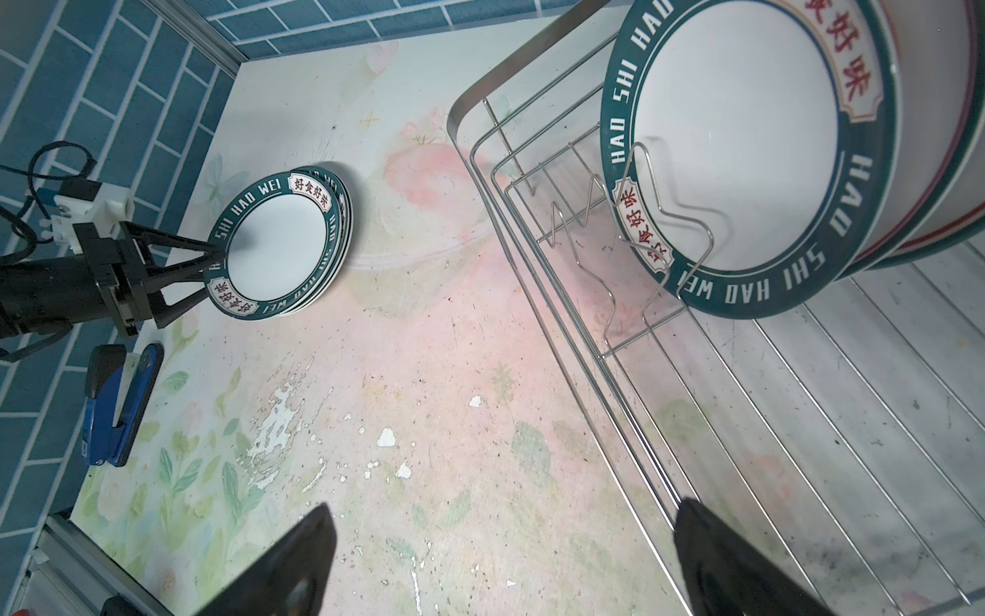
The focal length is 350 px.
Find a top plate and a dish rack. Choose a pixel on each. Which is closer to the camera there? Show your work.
Top plate: at (754, 95), depth ≈ 17.0 cm
Dish rack: at (808, 418), depth ≈ 23.8 cm
Compare the depths: 17.0 < 23.8
Answer: top plate
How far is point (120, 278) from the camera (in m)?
0.32
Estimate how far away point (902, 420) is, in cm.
22.2
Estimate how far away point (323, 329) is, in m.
0.40
